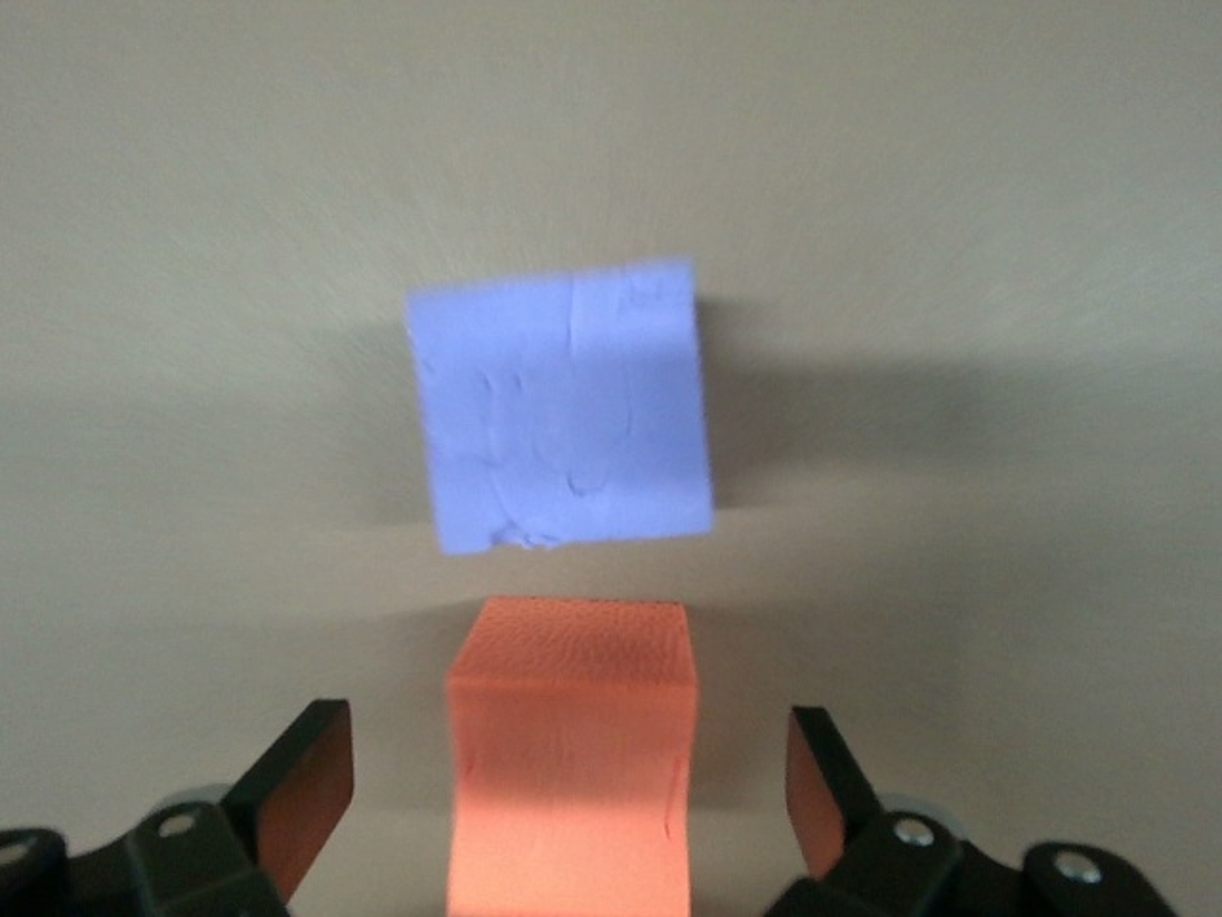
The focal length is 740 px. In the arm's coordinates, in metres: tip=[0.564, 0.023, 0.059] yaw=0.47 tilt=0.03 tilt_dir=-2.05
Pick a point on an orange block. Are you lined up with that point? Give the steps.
Orange block: at (569, 688)
Where the gripper would land: (573, 730)
Error right in the picture ≈ -0.001 m
Error up in the picture ≈ 0.011 m
Picture right, in the arm's axes = (cos(yaw), sin(yaw)) = (cos(0.47), sin(0.47)) = (0.892, 0.453)
Picture up, in the arm's axes = (-sin(yaw), cos(yaw)) = (-0.453, 0.892)
Move = error right × picture right + error up × picture up = -0.001 × (0.892, 0.453) + 0.011 × (-0.453, 0.892) = (-0.006, 0.009) m
New position = tip + move = (0.564, 0.023) + (-0.006, 0.009) = (0.558, 0.032) m
Length of the move = √((-0.006)² + 0.009²) = 0.011 m
Lined up (within 0.02 m)? 0.011 < 0.02, so yes
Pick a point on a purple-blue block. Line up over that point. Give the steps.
Purple-blue block: at (562, 405)
Where the gripper would land: (573, 730)
Error right in the picture ≈ -0.001 m
Error up in the picture ≈ 0.076 m
Picture right, in the arm's axes = (cos(yaw), sin(yaw)) = (cos(0.47), sin(0.47)) = (0.892, 0.453)
Picture up, in the arm's axes = (-sin(yaw), cos(yaw)) = (-0.453, 0.892)
Move = error right × picture right + error up × picture up = -0.001 × (0.892, 0.453) + 0.076 × (-0.453, 0.892) = (-0.035, 0.067) m
New position = tip + move = (0.564, 0.023) + (-0.035, 0.067) = (0.529, 0.090) m
Length of the move = √((-0.035)² + 0.067²) = 0.076 m
Already lined up (within 0.02 m)? 0.076 ≥ 0.02, so no
